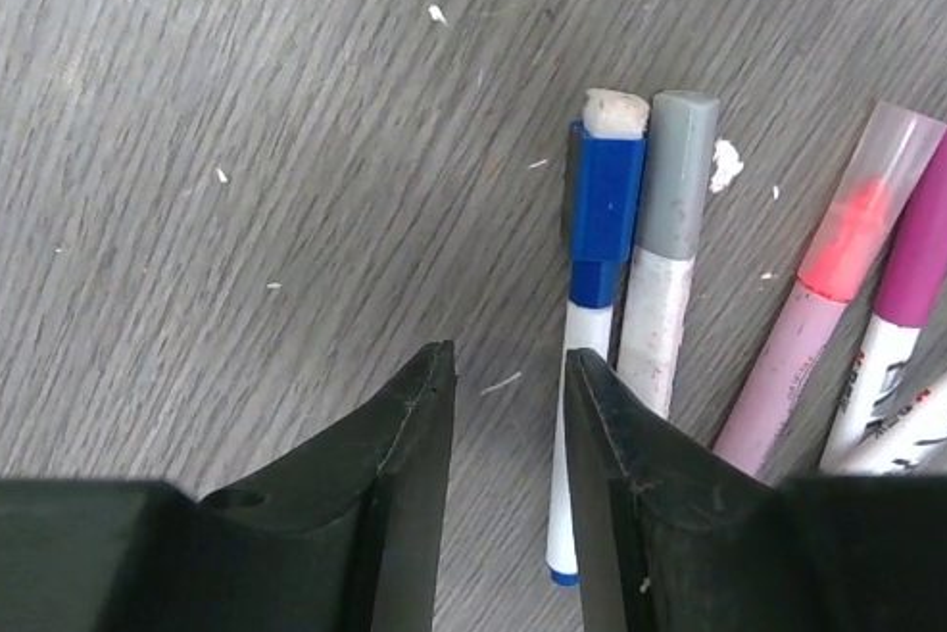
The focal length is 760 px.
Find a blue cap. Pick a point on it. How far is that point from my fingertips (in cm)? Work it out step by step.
Where the fingertips would meet: at (506, 362), depth: about 14.9 cm
Blue cap: at (611, 162), depth: about 13.4 cm
Forward = object depth - fingertip depth = 13.4 - 14.9 = -1.5 cm
Right of the fingertips: about 1.9 cm
Down from the fingertips: about -3.7 cm
Total distance = sqrt(forward^2 + right^2 + down^2) = sqrt((-1.5)^2 + 1.9^2 + (-3.7)^2) = 4.4 cm
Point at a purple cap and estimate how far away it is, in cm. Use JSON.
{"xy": [940, 206], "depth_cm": 14.8}
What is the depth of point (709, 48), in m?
0.141
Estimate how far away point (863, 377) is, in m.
0.164
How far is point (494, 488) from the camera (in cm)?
17.4
